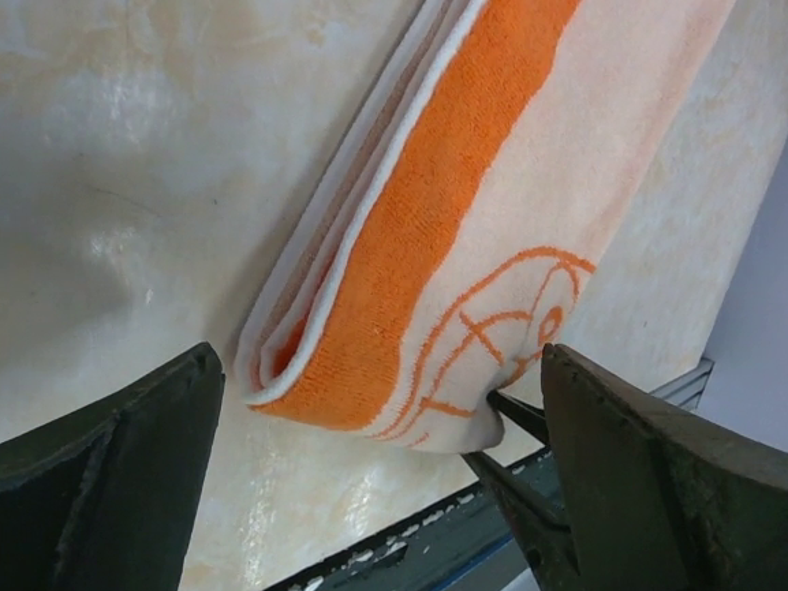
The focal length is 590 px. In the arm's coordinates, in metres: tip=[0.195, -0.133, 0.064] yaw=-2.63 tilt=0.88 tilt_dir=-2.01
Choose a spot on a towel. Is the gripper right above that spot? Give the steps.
Towel: at (488, 165)
Going straight down, the gripper lands at: (252, 290)
Gap right in the image ≈ 0.103 m
Gap up in the image ≈ 0.026 m
Image right, in the arm's axes = (cos(yaw), sin(yaw)) = (cos(-2.63), sin(-2.63)) = (-0.872, -0.490)
Image up, in the arm's axes = (-sin(yaw), cos(yaw)) = (0.490, -0.872)
Move = gap right * image right + gap up * image up = 0.103 * (-0.872, -0.490) + 0.026 * (0.490, -0.872) = (-0.077, -0.073) m
New position = tip + move = (0.195, -0.133) + (-0.077, -0.073) = (0.118, -0.206) m
Length of the move = sqrt((-0.077)^2 + (-0.073)^2) = 0.106 m
Lined up (within 0.02 m)? 0.106 >= 0.02, so no
